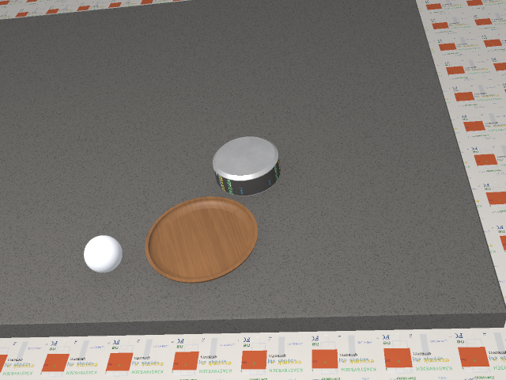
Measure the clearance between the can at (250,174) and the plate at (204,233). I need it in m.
0.013m.
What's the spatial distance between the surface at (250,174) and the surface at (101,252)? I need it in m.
0.199m.
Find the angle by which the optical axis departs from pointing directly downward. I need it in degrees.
47°.
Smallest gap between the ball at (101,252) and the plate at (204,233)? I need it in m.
0.026m.
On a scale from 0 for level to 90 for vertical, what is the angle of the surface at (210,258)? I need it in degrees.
0°.
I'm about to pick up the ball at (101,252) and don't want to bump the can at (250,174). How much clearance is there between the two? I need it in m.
0.149m.
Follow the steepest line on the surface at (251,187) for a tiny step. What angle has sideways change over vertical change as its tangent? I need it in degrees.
0°.
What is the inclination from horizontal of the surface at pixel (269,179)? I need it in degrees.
90°.
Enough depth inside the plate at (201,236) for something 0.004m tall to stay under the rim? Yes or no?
Yes.
